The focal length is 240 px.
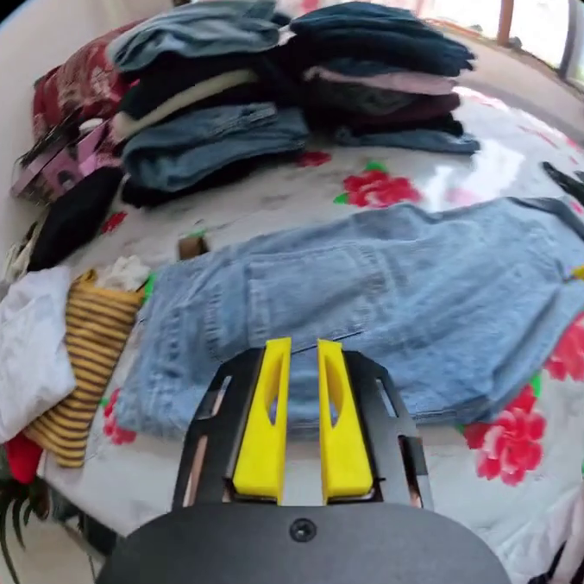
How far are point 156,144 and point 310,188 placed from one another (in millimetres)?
333

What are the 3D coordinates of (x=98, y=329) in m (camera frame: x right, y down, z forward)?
(-0.323, 0.046, 0.328)

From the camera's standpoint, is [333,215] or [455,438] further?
[333,215]

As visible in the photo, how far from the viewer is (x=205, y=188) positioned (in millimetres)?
564

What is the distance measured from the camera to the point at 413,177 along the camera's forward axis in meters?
0.49

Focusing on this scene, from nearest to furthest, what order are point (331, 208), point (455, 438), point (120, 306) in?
point (455, 438), point (120, 306), point (331, 208)

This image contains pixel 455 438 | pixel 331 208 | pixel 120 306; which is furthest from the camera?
pixel 331 208

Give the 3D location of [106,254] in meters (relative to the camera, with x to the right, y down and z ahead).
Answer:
(-0.463, -0.114, 0.513)

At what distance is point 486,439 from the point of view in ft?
0.65

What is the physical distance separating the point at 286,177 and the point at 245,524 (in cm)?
59.2

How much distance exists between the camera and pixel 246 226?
46.2cm

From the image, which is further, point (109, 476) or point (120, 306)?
point (120, 306)

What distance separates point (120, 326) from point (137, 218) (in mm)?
348

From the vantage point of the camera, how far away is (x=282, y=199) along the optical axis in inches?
19.38

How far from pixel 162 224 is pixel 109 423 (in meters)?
0.43

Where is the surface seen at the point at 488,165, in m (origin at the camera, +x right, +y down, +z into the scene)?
(0.545, -0.400, 0.514)

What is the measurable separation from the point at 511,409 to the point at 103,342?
0.63 metres

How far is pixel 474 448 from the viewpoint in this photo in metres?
0.20

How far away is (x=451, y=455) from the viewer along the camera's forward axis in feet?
0.65

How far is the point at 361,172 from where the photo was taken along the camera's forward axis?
51.4cm

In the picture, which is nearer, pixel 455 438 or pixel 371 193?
pixel 455 438

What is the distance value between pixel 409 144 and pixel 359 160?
0.549ft

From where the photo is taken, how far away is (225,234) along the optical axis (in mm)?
459
